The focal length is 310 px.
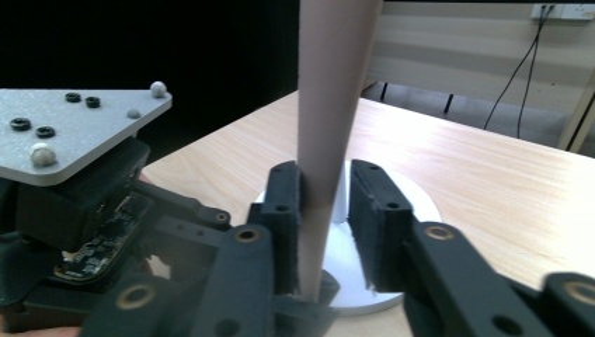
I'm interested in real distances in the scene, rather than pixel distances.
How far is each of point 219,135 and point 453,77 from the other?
1218mm

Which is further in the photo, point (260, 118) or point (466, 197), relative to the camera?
point (260, 118)

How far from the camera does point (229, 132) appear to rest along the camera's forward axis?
0.55 m

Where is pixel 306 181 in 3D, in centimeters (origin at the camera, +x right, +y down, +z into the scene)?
(0.3, 0.4, 9.5)

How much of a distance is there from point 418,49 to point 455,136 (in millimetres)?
1109

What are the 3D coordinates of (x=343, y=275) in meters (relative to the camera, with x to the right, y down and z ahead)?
(0.042, 0.098, 0.277)

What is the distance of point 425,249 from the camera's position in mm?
64

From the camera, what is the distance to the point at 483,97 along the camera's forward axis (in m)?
1.32

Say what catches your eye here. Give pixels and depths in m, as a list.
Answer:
- spoon [334,90]: 0.072 m

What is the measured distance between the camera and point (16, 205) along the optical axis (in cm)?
9.8

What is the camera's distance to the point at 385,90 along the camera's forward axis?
208.0 centimetres

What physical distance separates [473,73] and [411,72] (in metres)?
0.27

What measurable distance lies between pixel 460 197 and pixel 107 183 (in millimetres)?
355

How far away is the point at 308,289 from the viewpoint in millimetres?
133

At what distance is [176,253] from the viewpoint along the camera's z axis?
14.7 cm

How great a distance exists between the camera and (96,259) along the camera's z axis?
119mm

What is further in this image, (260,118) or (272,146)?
(260,118)

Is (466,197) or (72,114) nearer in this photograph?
(72,114)
